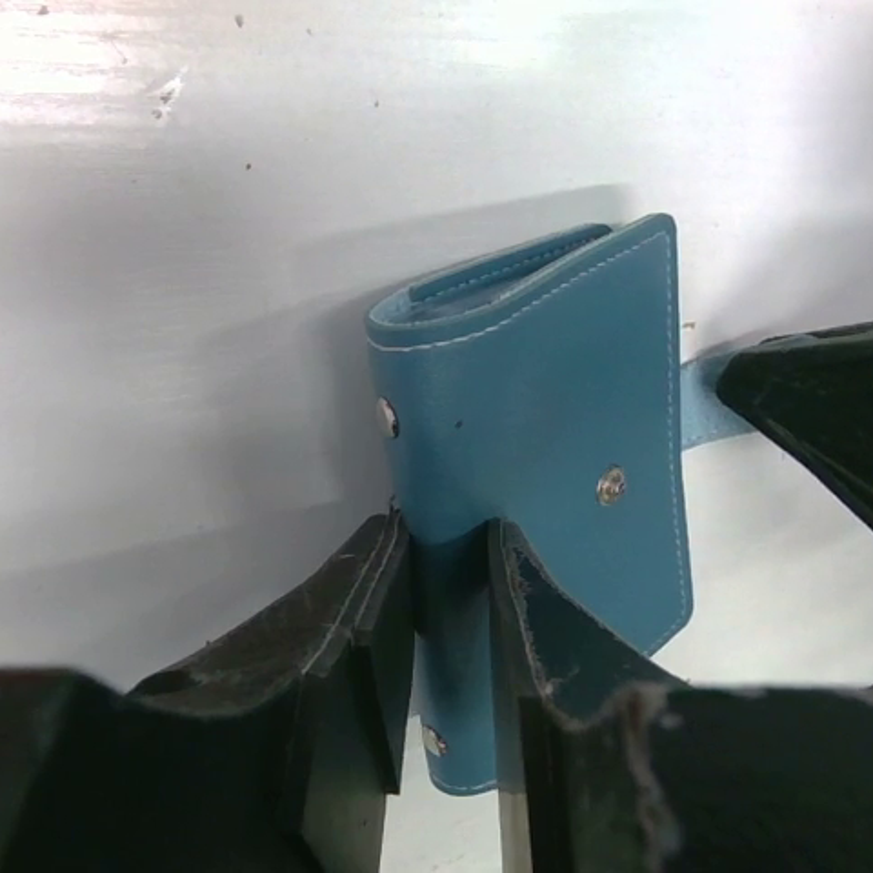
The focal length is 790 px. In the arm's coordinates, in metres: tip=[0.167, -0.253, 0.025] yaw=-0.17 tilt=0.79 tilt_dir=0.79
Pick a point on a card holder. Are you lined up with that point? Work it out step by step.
Card holder: pixel (539, 402)
Spot straight below the gripper: (449, 533)
Error right in the image ≈ 0.013 m
Error up in the image ≈ 0.027 m
Image right, in the arm's axes = (cos(yaw), sin(yaw)) = (cos(-0.17), sin(-0.17)) = (0.986, -0.169)
Image up, in the arm's axes = (-sin(yaw), cos(yaw)) = (0.169, 0.986)
Move = error right · image right + error up · image up = 0.013 · (0.986, -0.169) + 0.027 · (0.169, 0.986) = (0.017, 0.024) m
New position = tip + move = (0.167, -0.253) + (0.017, 0.024) = (0.184, -0.229) m
Length of the move = √(0.017² + 0.024²) = 0.029 m
Lined up (within 0.02 m)? 0.029 ≥ 0.02, so no
